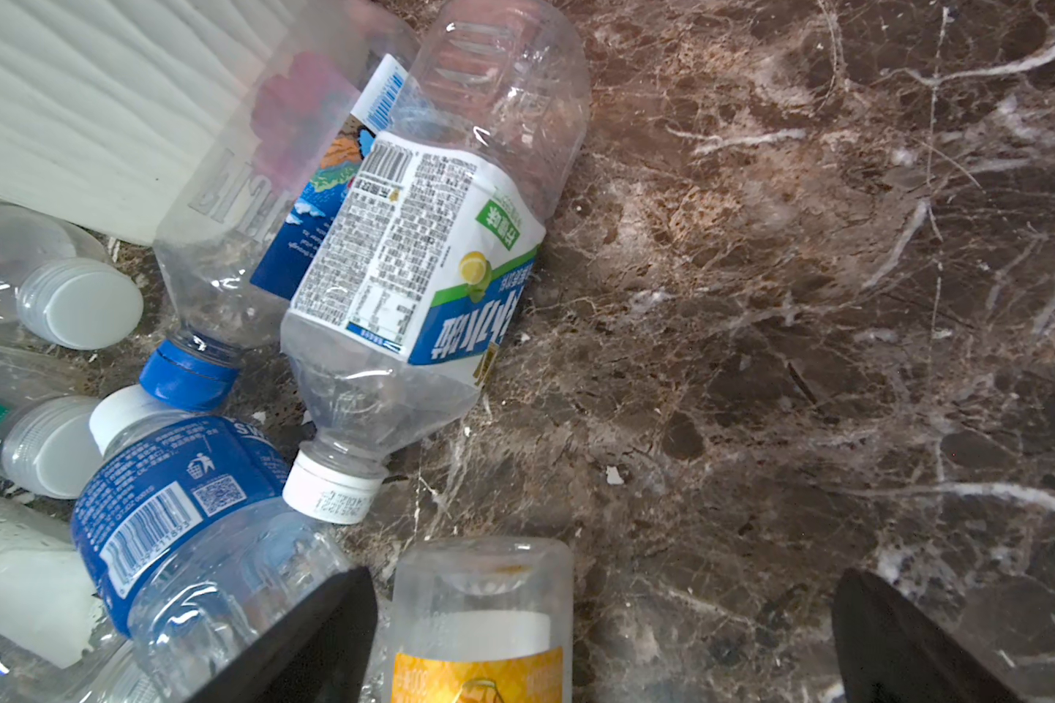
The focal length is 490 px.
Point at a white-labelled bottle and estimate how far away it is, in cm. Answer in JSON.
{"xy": [408, 295], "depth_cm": 16.5}
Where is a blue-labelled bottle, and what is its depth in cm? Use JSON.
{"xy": [242, 228], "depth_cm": 19.5}
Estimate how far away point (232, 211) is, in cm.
19.7
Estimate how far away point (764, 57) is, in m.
0.23
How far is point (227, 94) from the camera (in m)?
0.23
